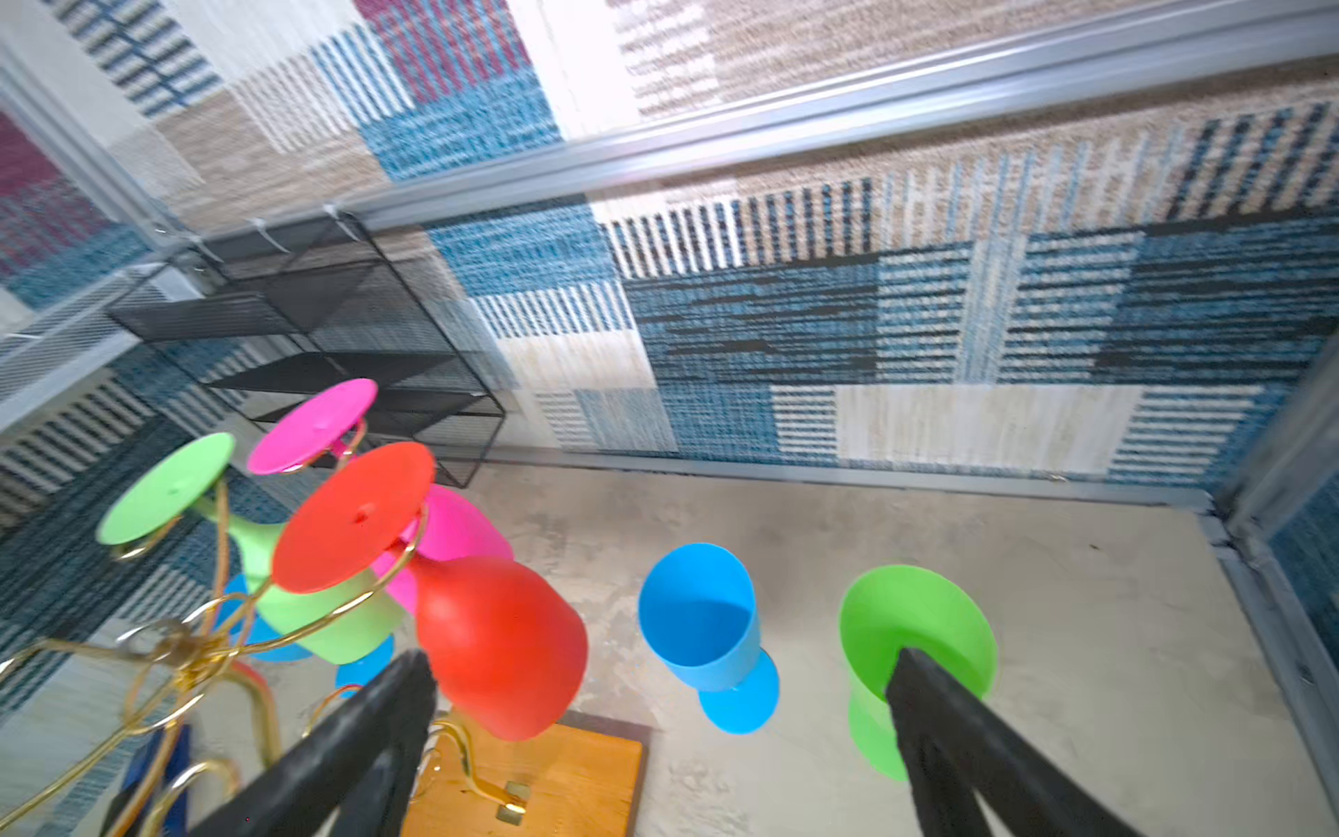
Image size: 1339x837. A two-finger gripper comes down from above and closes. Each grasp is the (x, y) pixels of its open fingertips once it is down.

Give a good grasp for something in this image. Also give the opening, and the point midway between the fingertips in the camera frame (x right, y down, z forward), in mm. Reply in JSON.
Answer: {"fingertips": [[664, 674], [754, 598]], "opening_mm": 90, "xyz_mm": [39, 167, 378]}

